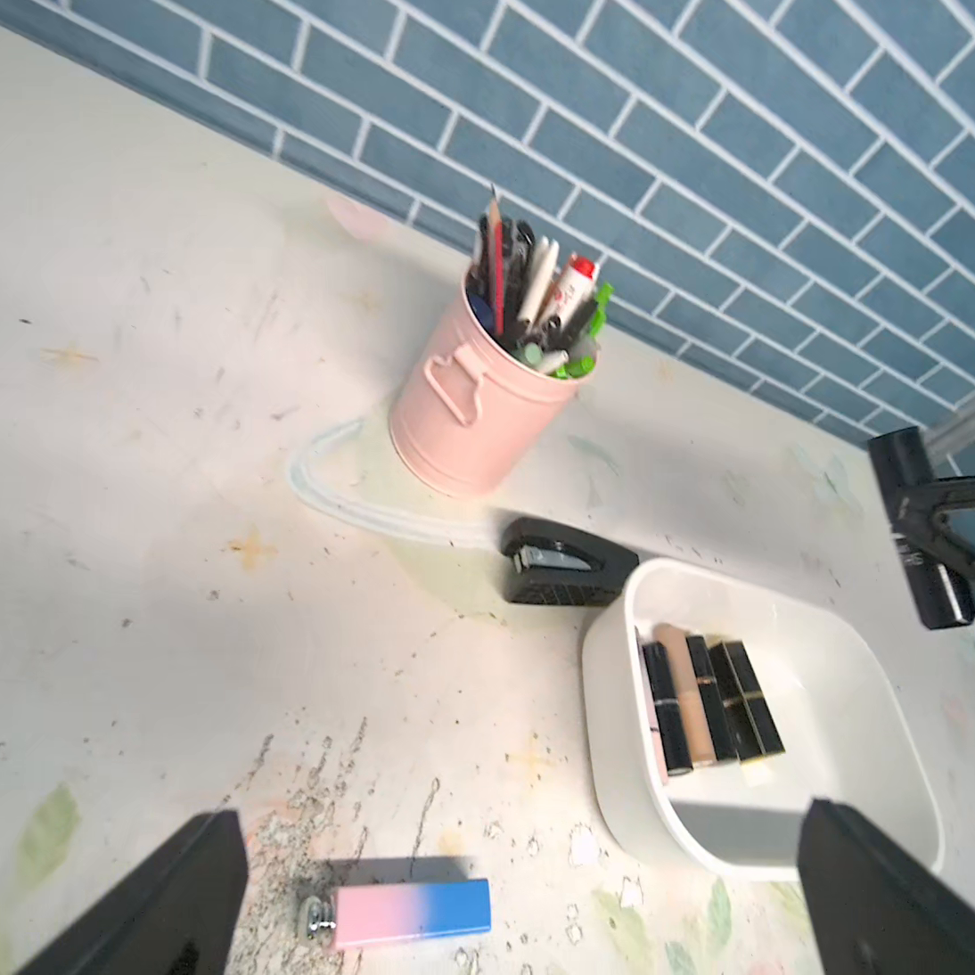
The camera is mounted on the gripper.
Q1. How far is the storage box @ (611, 740) from me, looking through this camera? I need it in meters.
A1. 0.323

Q2. In the gripper's camera frame: up or down to point at the pink-and-blue lipstick @ (413, 913)?
A2. down

Q3. Where is the storage box @ (611, 740) left-right relative to the gripper fingers, and how far? I need it in meters.
A3. right by 0.050

Q4. Still short of the pink-and-blue lipstick @ (413, 913) after the jaws advance 0.05m straight ahead? True or false?
A4. true

